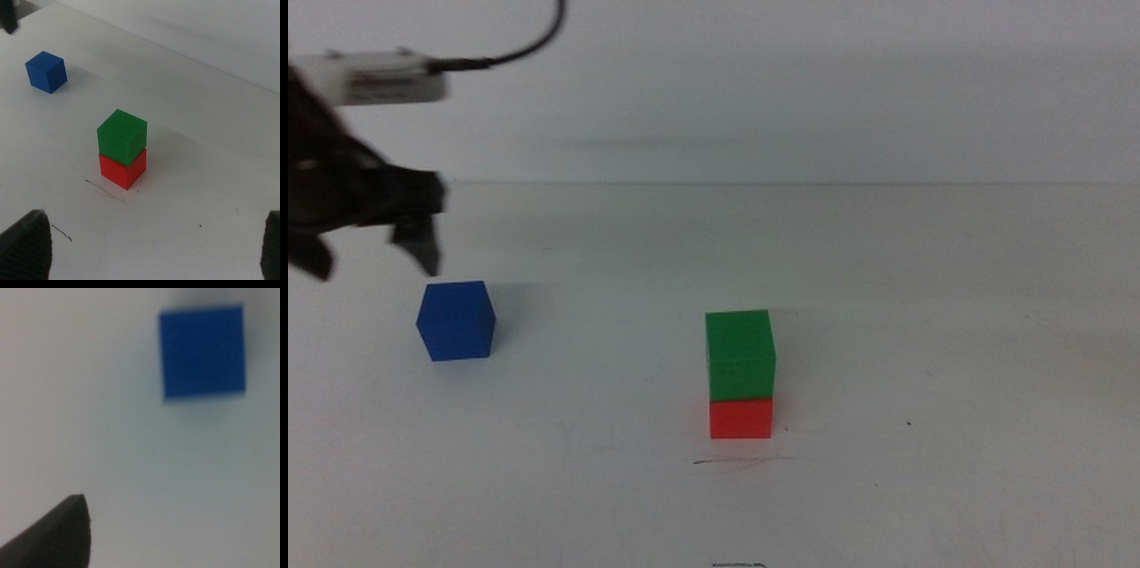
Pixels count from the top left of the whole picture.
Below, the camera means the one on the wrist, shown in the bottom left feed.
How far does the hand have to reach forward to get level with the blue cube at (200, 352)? Roughly 10.0 centimetres ahead of the tips.
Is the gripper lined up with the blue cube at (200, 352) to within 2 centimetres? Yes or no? no
